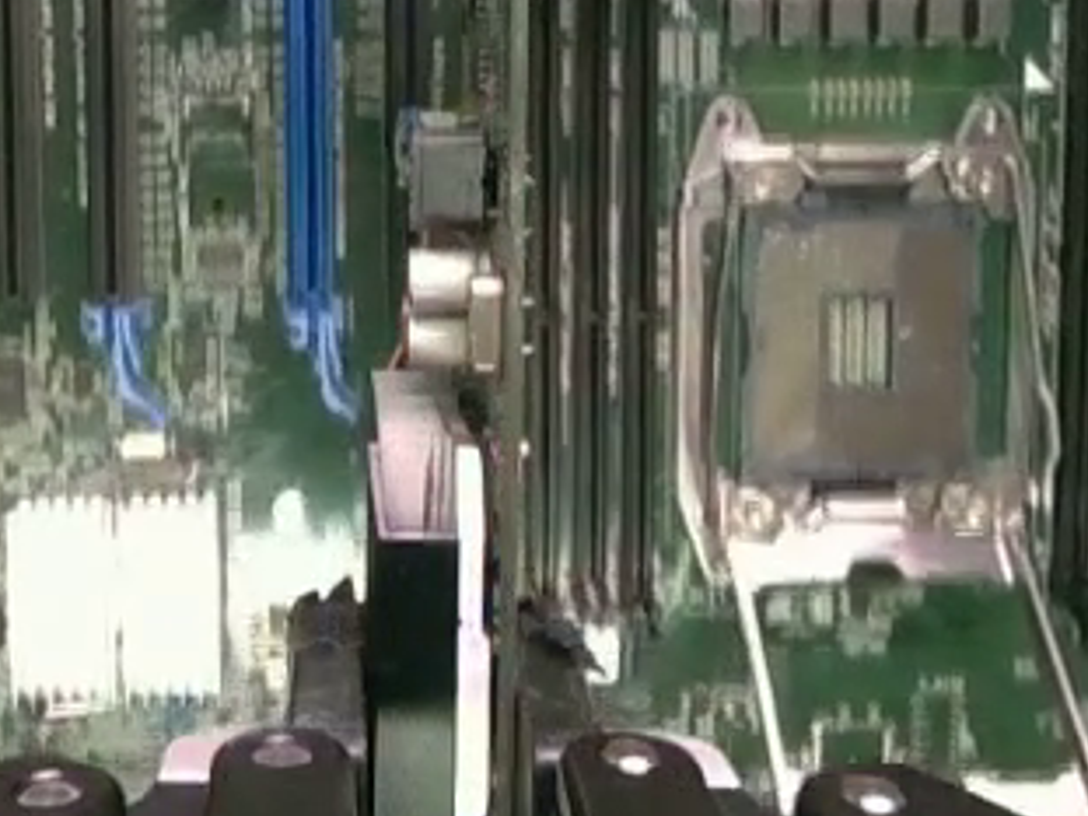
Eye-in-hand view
What's the grasp width for the CPU socket at (848, 327) (centimeters)? Number only. Answer: 7.6
In the actual world, the gpu at (421, 537) is how far from the CPU socket at (848, 327) (centimeters)? Number only. Answer: 18.8
How far does the camera sit from the CPU socket at (848, 327) (centimeters)? Number only. Answer: 29.3
Which one's nearer, the motherboard at (194, 64) or the gpu at (421, 537)? Answer: gpu
